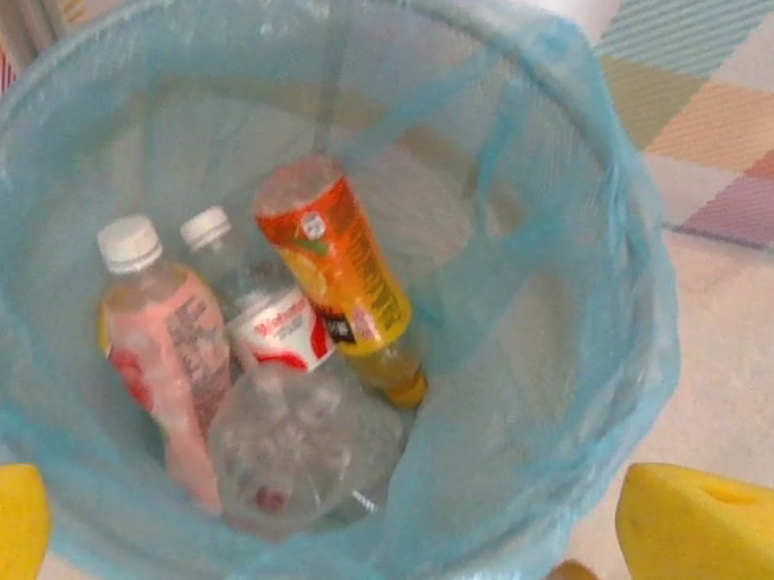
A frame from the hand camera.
Prompt: Can you see if the bin seen at (568, 277) is left of the fingertips? Format: JSON
Response: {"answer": false}

Prompt: How far forward along the tool axis does the bin seen at (568, 277) sit relative to the gripper's fingertips (m)? Format: JSON
Response: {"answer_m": 0.174}

